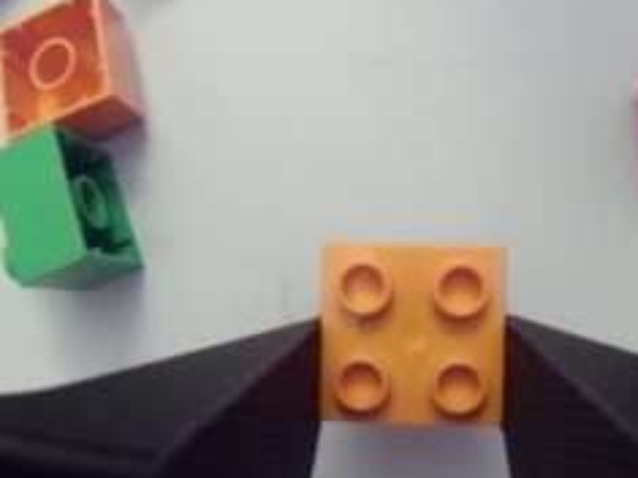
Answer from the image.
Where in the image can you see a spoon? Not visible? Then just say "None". None
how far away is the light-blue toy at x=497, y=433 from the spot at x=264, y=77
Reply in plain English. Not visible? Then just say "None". None
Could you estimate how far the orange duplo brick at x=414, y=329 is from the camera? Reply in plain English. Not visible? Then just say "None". Approximately 0.103 m.
